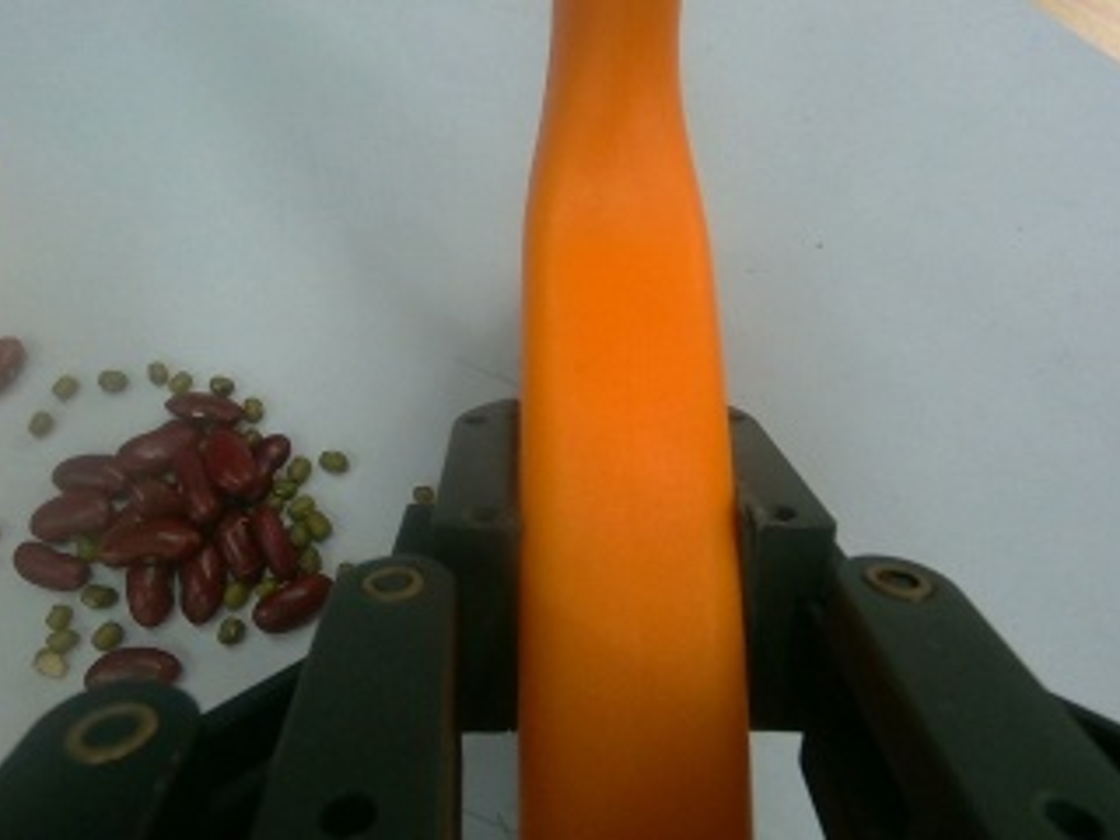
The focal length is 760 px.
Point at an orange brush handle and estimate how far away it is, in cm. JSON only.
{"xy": [631, 708], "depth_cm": 7.2}
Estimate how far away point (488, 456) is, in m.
0.091
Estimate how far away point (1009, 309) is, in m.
0.172
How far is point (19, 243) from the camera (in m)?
0.161
